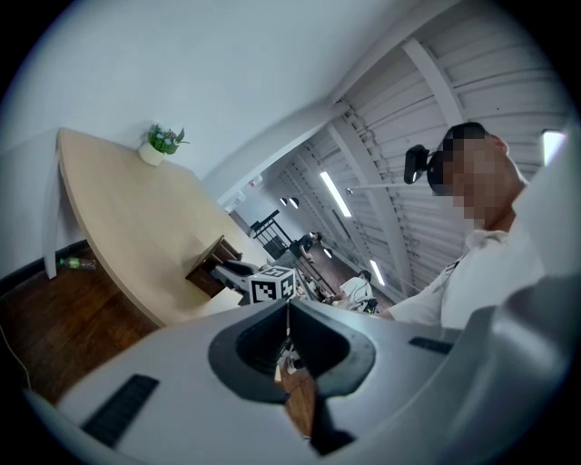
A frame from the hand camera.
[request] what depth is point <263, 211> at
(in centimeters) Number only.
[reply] 453.4
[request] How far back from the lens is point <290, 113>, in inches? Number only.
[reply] 47.5
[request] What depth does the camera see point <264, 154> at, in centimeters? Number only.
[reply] 142.4
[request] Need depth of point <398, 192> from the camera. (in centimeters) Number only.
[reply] 186.8
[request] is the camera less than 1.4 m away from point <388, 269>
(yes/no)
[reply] No
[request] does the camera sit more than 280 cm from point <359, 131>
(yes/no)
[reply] No
